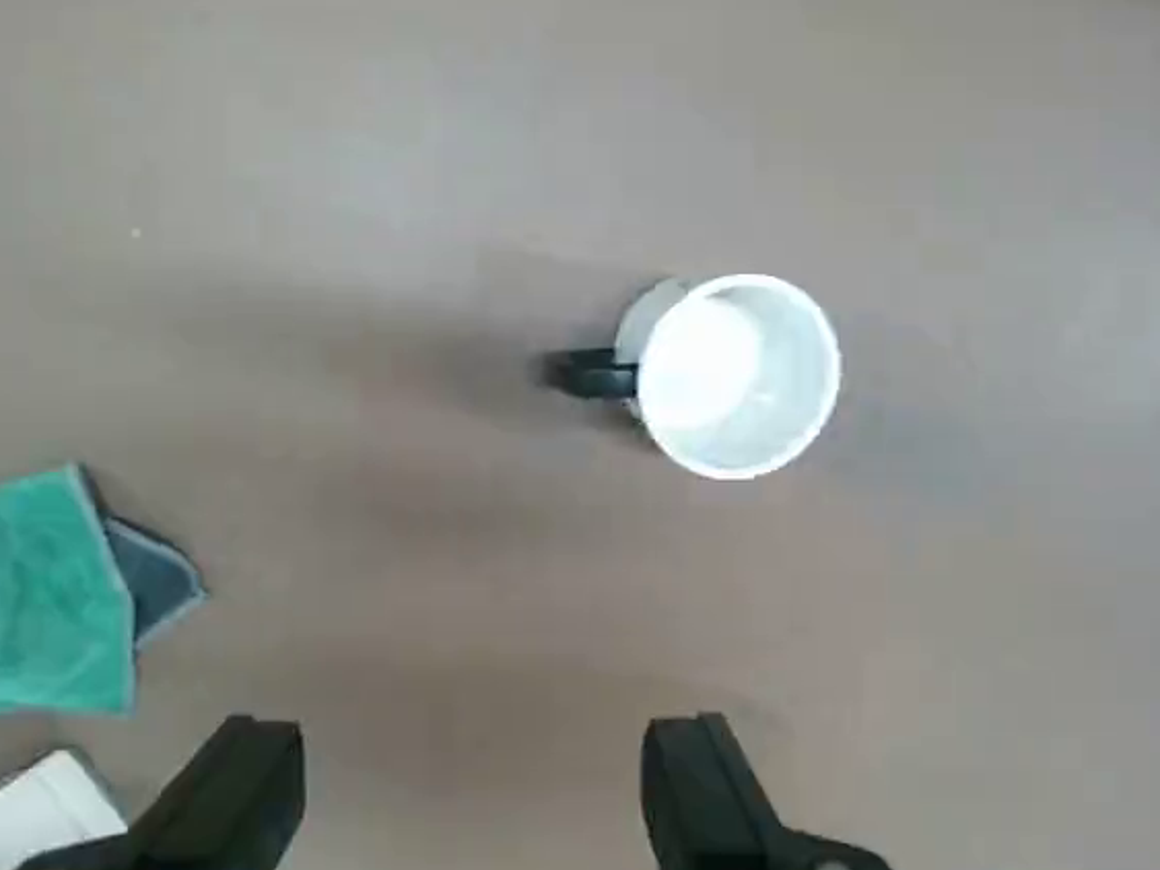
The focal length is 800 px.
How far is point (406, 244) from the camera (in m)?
0.41
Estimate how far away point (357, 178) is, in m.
0.40
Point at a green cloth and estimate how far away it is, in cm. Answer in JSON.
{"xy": [31, 631], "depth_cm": 41.4}
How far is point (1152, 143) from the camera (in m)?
0.44
